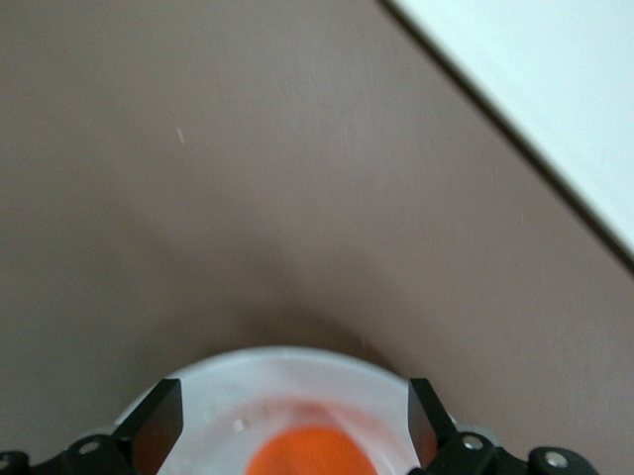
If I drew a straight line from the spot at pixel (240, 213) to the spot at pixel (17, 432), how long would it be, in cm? 19.6 cm.
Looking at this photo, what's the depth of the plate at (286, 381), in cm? 20.9 cm.
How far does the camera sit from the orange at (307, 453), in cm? 22.1 cm.
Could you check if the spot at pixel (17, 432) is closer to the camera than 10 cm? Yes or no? No.
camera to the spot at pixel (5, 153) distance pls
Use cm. 21.8 cm.
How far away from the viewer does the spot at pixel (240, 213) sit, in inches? 8.5 in.
